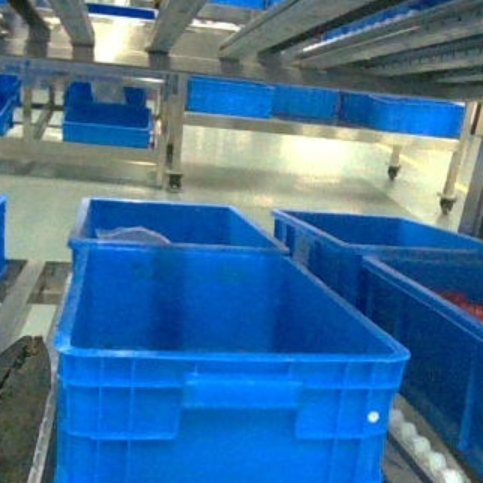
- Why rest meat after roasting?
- Resting lets the juices settle back into the meat so it stays moist when cut.
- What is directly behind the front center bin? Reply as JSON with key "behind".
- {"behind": "another blue bin"}
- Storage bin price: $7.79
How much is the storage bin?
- $7.79
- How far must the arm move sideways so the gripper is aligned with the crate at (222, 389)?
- left by 0.4 inches
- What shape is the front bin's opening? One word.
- Rectangular
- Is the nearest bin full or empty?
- Empty
